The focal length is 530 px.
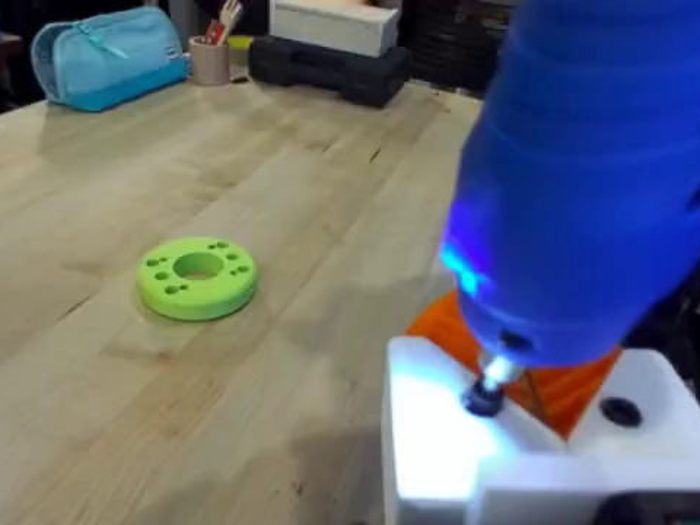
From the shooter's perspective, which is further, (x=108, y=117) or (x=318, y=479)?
(x=108, y=117)

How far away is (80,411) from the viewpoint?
0.339 meters

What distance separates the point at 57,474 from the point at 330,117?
62.5cm

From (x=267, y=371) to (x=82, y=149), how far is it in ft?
1.359

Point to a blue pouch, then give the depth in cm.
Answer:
[107, 59], 72.8 cm

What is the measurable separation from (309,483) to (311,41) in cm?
77.2

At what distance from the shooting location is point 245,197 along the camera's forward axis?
582 millimetres

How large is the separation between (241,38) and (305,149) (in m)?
0.403

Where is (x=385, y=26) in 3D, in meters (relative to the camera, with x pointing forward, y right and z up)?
(0.865, 0.058, 0.382)

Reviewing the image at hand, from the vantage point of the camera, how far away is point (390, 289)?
1.573ft

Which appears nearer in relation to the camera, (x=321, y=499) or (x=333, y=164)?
(x=321, y=499)

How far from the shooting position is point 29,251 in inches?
18.31

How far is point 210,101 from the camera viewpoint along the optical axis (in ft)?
2.653

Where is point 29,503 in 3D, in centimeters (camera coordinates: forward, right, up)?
(28.9, -17.2, -13.0)

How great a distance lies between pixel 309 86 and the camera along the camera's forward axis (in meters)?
0.913

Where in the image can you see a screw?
[487,394]

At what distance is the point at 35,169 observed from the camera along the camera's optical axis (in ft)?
1.913

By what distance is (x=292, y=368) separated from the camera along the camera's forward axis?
389 millimetres

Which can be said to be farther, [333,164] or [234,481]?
[333,164]
